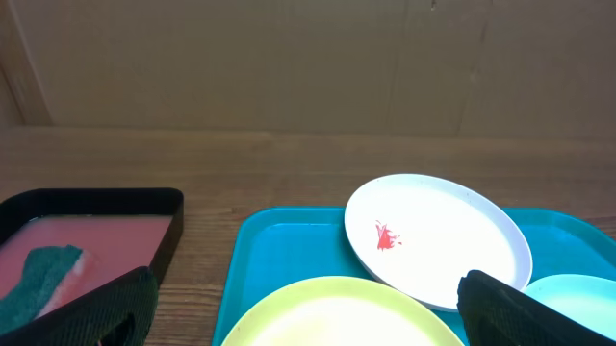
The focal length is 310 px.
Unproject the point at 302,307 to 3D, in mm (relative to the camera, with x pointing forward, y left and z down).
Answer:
(264, 5, 112)

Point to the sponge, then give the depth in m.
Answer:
(43, 274), 0.263 m

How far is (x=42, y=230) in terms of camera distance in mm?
343

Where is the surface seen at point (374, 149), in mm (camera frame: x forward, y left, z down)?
(561, -118, -45)

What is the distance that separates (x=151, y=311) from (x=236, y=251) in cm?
22.3

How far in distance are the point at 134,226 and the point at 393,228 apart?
294 millimetres

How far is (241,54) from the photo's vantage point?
21.67 inches

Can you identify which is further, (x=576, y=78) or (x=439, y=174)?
(x=576, y=78)

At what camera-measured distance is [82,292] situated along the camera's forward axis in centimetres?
27.7

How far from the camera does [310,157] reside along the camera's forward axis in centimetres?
52.8

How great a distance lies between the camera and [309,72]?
56.6 centimetres

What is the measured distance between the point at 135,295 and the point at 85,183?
45.2 cm

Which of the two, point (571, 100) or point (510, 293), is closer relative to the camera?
point (510, 293)

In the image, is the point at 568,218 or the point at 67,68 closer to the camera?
the point at 568,218

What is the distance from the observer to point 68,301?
270 millimetres

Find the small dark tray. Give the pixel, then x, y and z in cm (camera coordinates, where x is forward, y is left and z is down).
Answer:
(97, 196), at (35.6, 24.3, 2.6)

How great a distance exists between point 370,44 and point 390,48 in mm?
37

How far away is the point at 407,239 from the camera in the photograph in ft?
1.117

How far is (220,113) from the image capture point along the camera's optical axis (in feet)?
1.982
